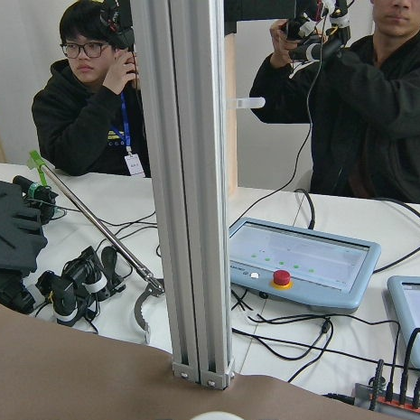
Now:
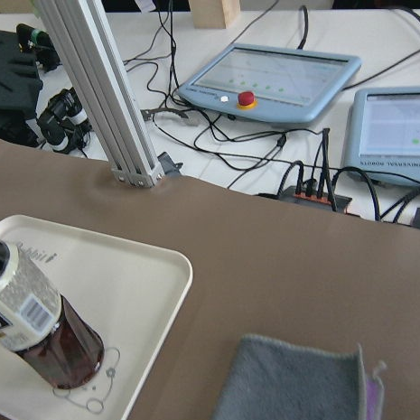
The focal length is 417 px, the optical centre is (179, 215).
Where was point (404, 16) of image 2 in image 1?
[397, 208]
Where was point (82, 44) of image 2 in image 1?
[201, 228]
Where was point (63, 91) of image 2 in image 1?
[84, 255]
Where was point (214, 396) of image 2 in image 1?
out of view
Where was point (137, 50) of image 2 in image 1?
[139, 213]
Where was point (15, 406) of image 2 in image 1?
out of view
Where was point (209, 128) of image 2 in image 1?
[238, 305]
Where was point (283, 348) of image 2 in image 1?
out of view
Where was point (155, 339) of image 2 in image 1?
out of view
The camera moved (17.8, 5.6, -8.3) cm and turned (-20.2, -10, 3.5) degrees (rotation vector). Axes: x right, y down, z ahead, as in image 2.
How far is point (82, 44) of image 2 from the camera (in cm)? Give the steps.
Same point in image 1: (201, 228)
Lens distortion: small
With the camera's turn undone = (201, 228) rotated by (20.2, 10, -3.5) degrees = (276, 70)
Disparity in x = 276 - 82 = 194 px
Pixels from centre = 276 - 179 = 97 px
Depth = (focal length * move right - pixels from centre * move ahead) / disparity = (417 * 17.8 - 97 * (-8.3)) / 194 = (7422.6 - (-805.1)) / 194 = 8227.7 / 194 = 42.4 cm
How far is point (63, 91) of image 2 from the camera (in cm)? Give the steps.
Same point in image 1: (84, 255)
Lens distortion: small
With the camera's turn undone = (84, 255) rotated by (20.2, 10, -3.5) degrees = (156, 110)
Disparity in x = 156 - 63 = 93 px
Pixels from centre = 156 - 179 = -23 px
Depth = (focal length * move right - pixels from centre * move ahead) / disparity = (417 * 17.8 - (-23) * (-8.3)) / 93 = (7422.6 - 190.9) / 93 = 7231.7 / 93 = 77.8 cm
